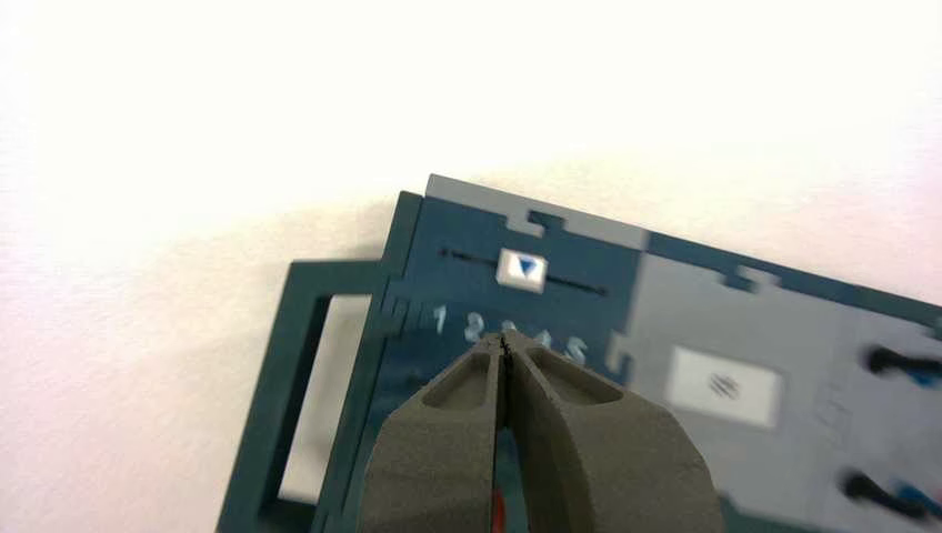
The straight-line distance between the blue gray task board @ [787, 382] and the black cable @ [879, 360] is 44 mm.
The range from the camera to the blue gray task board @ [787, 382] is 211 mm.
